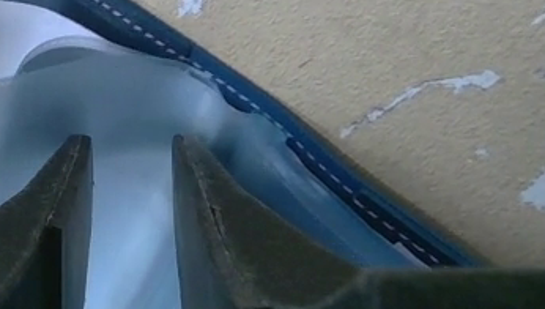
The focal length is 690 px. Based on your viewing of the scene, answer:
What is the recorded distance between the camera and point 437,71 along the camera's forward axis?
122mm

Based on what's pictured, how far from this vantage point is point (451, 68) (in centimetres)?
12.1

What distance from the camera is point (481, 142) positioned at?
0.12 meters

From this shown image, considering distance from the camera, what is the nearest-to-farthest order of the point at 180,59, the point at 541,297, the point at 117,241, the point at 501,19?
the point at 541,297
the point at 501,19
the point at 180,59
the point at 117,241

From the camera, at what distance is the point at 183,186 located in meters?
0.13

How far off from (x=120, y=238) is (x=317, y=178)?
0.190ft

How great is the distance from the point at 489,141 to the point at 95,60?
0.08m

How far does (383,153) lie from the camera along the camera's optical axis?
13.4cm

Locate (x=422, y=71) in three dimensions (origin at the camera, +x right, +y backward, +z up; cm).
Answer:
(2.5, -12.3, 1.4)

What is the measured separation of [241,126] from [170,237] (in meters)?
0.04

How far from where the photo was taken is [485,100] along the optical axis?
0.399 feet

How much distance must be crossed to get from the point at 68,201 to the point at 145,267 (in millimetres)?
77

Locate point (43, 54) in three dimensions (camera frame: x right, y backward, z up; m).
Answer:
(-0.053, -0.151, 0.023)

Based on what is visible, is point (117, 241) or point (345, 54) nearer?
point (345, 54)

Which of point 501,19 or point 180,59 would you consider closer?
point 501,19

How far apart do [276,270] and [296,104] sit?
61 millimetres

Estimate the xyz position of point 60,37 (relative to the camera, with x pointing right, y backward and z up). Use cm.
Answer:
(-4.9, -15.0, 2.7)

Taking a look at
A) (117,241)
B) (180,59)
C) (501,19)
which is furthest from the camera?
(117,241)

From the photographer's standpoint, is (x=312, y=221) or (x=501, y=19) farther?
(x=312, y=221)

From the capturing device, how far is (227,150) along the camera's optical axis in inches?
5.77

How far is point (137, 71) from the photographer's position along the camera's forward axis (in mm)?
143

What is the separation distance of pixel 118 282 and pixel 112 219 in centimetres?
2.2

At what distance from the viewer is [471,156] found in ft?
0.42
